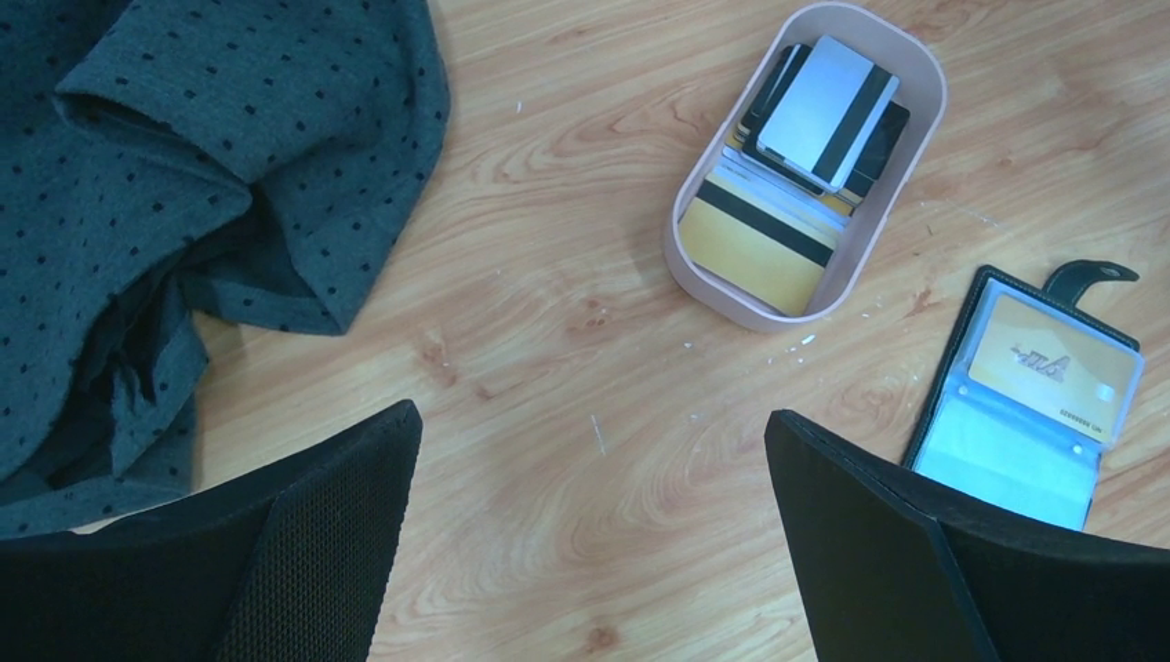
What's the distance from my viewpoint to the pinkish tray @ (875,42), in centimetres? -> Approximately 34.6cm.
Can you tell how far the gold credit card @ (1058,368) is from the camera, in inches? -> Approximately 13.1in.
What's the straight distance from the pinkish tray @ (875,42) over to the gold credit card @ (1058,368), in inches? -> Approximately 8.5in.
